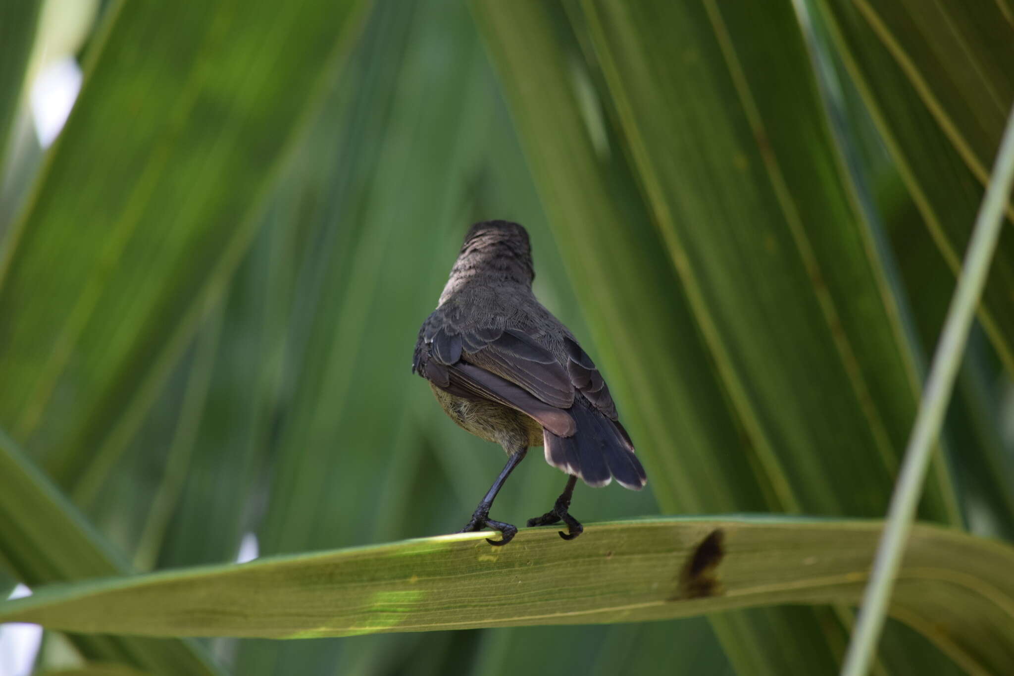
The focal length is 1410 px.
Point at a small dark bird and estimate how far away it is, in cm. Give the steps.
Pixel: (518, 376)
Edges: (460, 251), (582, 528)
Span in pixels = sqrt((582 - 460)**2 + (528 - 251)**2) = 303 px
Physical span ~ 8.2 cm
Distance = focal length * physical span / span in pixels = 1410 * 8.2 / 303 = 38.2 cm
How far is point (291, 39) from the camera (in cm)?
40.7
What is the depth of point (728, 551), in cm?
33.5
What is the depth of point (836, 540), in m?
0.340
